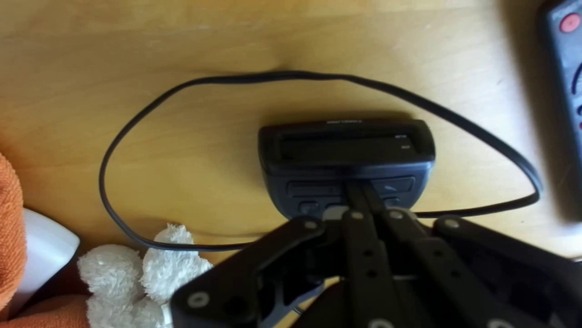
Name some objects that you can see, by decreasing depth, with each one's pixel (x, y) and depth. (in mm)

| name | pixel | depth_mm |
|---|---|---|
| orange towel | [69, 311] | 228 |
| white fluffy toy | [128, 291] | 224 |
| white plastic object | [50, 246] | 219 |
| black electronic device | [279, 159] | 180 |
| black electronic device | [306, 167] | 178 |

